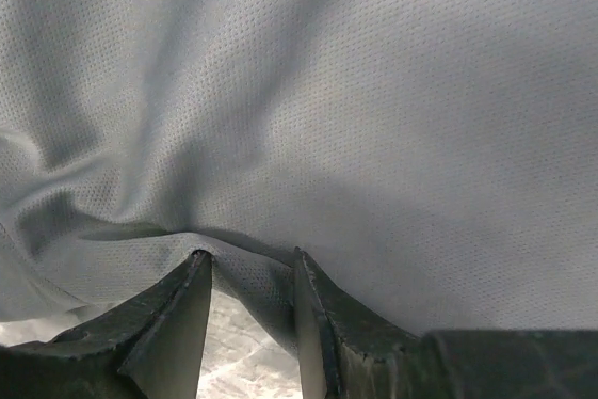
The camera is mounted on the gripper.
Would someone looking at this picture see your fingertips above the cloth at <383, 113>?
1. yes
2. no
2
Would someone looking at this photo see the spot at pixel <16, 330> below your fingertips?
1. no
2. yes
2
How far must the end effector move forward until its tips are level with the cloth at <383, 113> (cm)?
1.8 centimetres
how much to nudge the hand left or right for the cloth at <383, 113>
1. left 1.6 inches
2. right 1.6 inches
2
